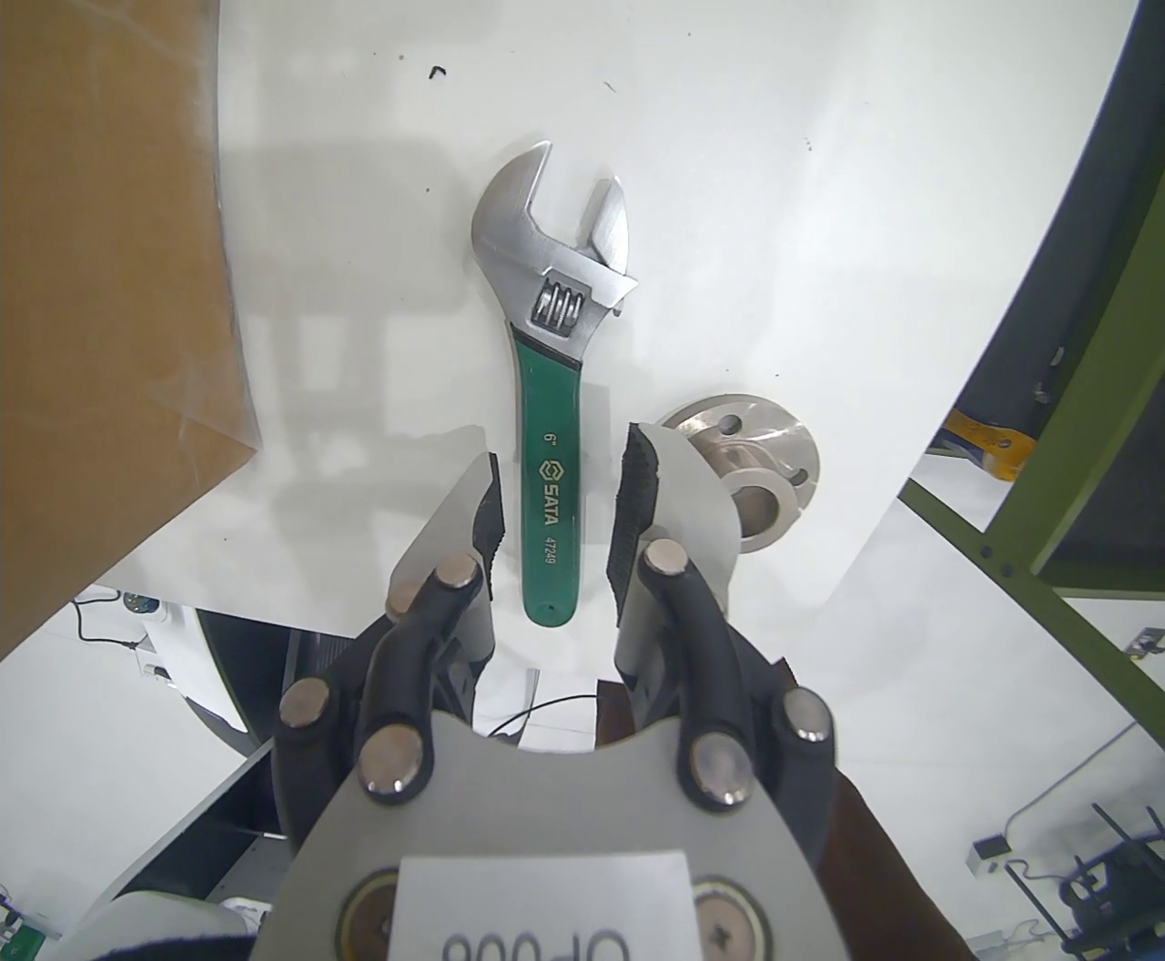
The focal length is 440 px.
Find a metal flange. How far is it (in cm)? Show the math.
Pixel: (762, 451)
Edge pixels: (715, 396), (794, 522)
Size in the image = √((794 - 715)² + (522 - 396)²) = 149 px
Actual size ≈ 4.3 cm
Distance from the camera = focal length × actual size / size in the image = 440 × 4.3 / 149 = 12.7 cm
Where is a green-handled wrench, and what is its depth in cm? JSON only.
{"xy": [556, 291], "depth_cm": 11.4}
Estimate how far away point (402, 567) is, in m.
0.091
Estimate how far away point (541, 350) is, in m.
0.123
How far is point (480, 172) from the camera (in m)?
0.108
